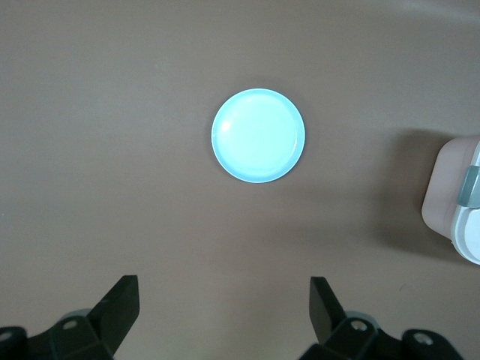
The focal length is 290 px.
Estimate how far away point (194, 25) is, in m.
0.571
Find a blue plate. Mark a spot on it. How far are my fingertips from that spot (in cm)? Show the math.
Where the fingertips would meet: pixel (224, 293), depth ≈ 16.4 cm
Blue plate: pixel (259, 136), depth ≈ 59.1 cm
Ahead = object depth - fingertip depth = 59.1 - 16.4 = 42.7 cm
Right of the fingertips ≈ 4.4 cm
Down from the fingertips ≈ -15.8 cm
Distance = sqrt(ahead^2 + right^2 + down^2) = sqrt(42.7^2 + 4.4^2 + (-15.8)^2) = 45.7 cm
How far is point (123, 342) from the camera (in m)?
0.659
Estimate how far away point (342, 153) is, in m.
0.598
